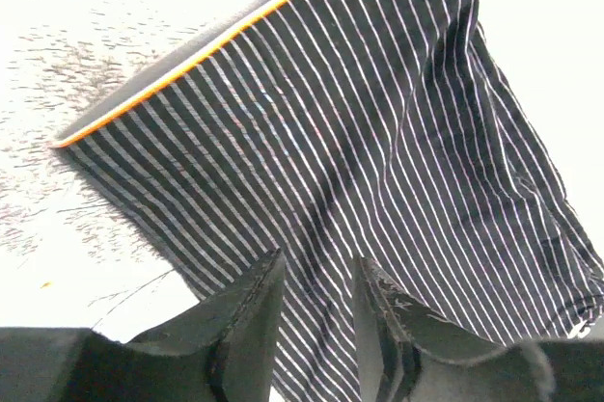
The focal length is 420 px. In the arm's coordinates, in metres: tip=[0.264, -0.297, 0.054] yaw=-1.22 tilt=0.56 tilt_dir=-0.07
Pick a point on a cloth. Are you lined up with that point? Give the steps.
Cloth: pixel (331, 142)
Spot straight below the gripper: (297, 228)
Gap right in the image ≈ 0.014 m
Gap up in the image ≈ 0.038 m
Image right, in the arm's axes = (cos(yaw), sin(yaw)) = (cos(-1.22), sin(-1.22)) = (0.344, -0.939)
Image up, in the arm's axes = (-sin(yaw), cos(yaw)) = (0.939, 0.344)
Move = gap right * image right + gap up * image up = 0.014 * (0.344, -0.939) + 0.038 * (0.939, 0.344) = (0.040, 0.000) m
Target = tip + move = (0.264, -0.297) + (0.040, 0.000) = (0.304, -0.297) m
Distance to move = sqrt(0.040^2 + 0.000^2) = 0.040 m
Lined up (within 0.02 m)? 0.040 >= 0.02, so no
